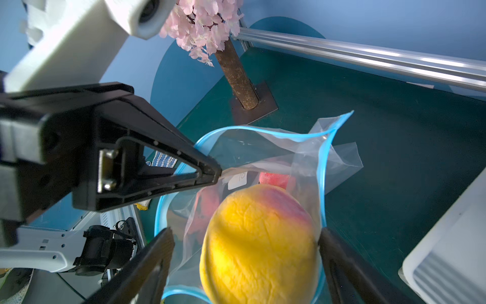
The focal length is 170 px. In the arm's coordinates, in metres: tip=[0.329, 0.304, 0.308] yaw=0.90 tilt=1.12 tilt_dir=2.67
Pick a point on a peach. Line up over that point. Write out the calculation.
Peach: at (260, 236)
Going straight down, the gripper lands at: (244, 240)
Offset right in the picture ≈ 0.011 m
Offset up in the picture ≈ 0.000 m
Picture right, in the arm's axes = (cos(yaw), sin(yaw)) = (cos(0.90), sin(0.90)) = (0.622, 0.783)
Picture up, in the arm's axes = (-sin(yaw), cos(yaw)) = (-0.783, 0.622)
Move = offset right × picture right + offset up × picture up = 0.011 × (0.622, 0.783) + 0.000 × (-0.783, 0.622) = (0.007, 0.009) m
Goal = tip + move = (0.329, 0.304) + (0.007, 0.009) = (0.336, 0.313) m
Distance to move = √(0.007² + 0.009²) = 0.011 m
Lined up before the move (within 0.02 m)? 0.011 < 0.02, so yes
